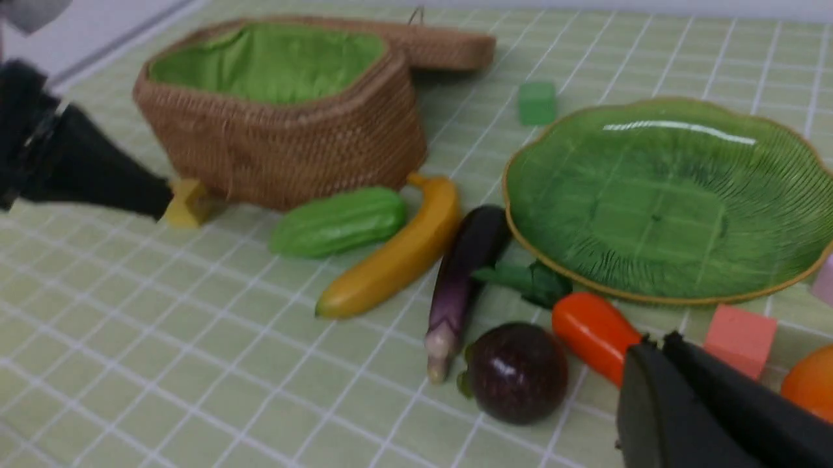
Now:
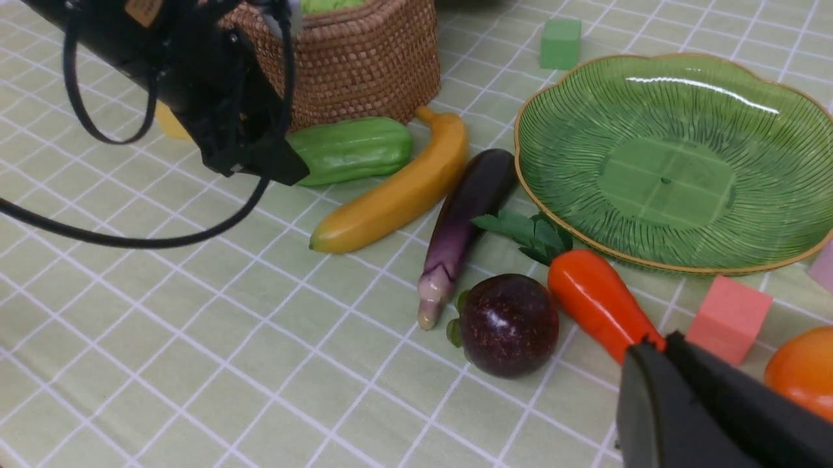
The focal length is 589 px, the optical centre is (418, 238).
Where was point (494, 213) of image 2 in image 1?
[492, 265]
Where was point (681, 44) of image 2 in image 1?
[653, 89]
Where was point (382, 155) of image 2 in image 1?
[377, 221]
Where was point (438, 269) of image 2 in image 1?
[443, 324]
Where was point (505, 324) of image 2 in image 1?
[513, 371]
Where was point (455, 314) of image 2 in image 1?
[464, 367]
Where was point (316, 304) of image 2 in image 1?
[326, 371]
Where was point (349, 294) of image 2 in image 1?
[358, 357]
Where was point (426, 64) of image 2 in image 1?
[414, 132]
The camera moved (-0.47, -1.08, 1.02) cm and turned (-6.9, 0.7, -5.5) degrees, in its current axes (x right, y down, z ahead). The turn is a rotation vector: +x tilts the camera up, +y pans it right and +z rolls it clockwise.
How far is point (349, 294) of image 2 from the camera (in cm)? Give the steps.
Match in image 1: (358, 357)
Lens distortion: small
With the camera's turn undone = (358, 357) rotated by (6.9, -0.7, 5.5) degrees = (344, 278)
Disparity in y = 278 - 294 = -16 px
Pixels from centre = 278 - 238 = 40 px
Depth = (focal length · move down - pixels from centre · move ahead) / disparity = (589 · (-1.08) - 40 · 1.02) / (-16) = (-636.12 - 40.8) / (-16) = -676.92 / (-16) = 42.3 cm
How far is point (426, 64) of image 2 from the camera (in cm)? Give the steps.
Match in image 1: (414, 132)
Lens distortion: small
With the camera's turn undone = (414, 132) rotated by (6.9, -0.7, 5.5) degrees = (421, 57)
Disparity in y = 57 - 64 = -7 px, too small to triangulate
Estimated depth ≈ 53.4 cm
